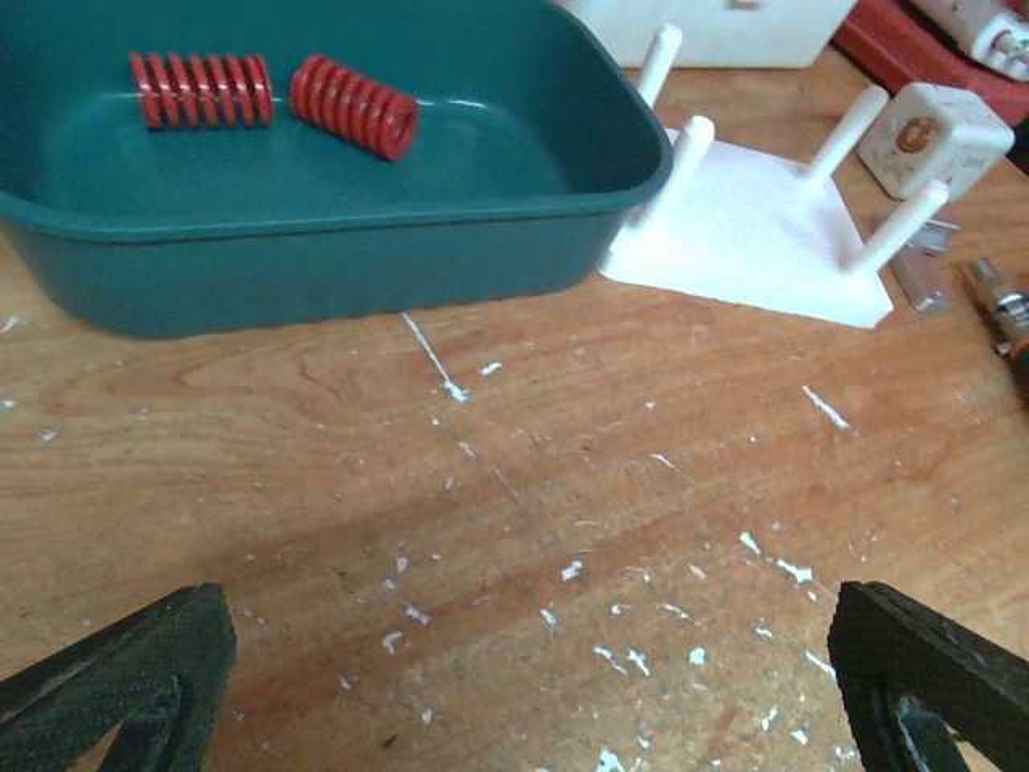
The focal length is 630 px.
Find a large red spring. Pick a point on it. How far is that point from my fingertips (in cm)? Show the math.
Where the fingertips would meet: pixel (530, 614), depth: about 9.5 cm
Large red spring: pixel (333, 97), depth: about 28.0 cm
Ahead = object depth - fingertip depth = 28.0 - 9.5 = 18.5 cm
Right of the fingertips: about -8.7 cm
Down from the fingertips: about -16.7 cm
Distance = sqrt(ahead^2 + right^2 + down^2) = sqrt(18.5^2 + (-8.7)^2 + (-16.7)^2) = 26.4 cm
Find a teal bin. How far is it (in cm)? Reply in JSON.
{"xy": [158, 234], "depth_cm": 16.6}
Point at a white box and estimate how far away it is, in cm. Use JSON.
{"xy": [938, 132], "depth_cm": 38.7}
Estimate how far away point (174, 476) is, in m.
0.193
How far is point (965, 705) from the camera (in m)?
0.066
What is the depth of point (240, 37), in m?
0.273
